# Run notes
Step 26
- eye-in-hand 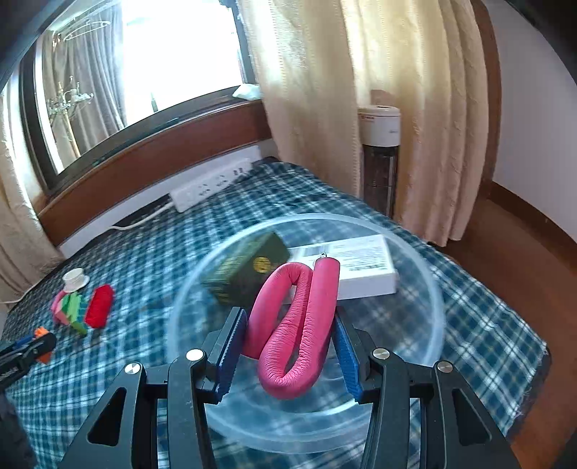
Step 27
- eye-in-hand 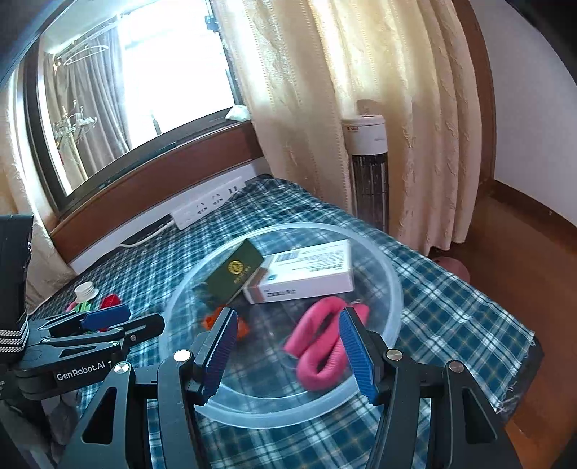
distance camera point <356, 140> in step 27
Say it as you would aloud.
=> forty-eight centimetres
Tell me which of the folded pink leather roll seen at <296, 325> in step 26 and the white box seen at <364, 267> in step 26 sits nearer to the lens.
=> the folded pink leather roll
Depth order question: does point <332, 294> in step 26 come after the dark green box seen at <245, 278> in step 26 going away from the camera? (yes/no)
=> no
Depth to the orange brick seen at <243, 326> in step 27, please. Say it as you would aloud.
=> twenty centimetres
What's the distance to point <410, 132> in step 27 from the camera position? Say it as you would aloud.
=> fifty-eight centimetres
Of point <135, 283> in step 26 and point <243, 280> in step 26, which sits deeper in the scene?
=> point <135, 283> in step 26
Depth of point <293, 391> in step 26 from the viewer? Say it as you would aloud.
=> eight centimetres
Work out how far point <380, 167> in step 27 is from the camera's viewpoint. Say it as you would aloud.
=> fifty-three centimetres
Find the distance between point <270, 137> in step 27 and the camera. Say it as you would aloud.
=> fifty centimetres
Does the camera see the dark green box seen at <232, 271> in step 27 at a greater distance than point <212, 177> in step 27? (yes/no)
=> no
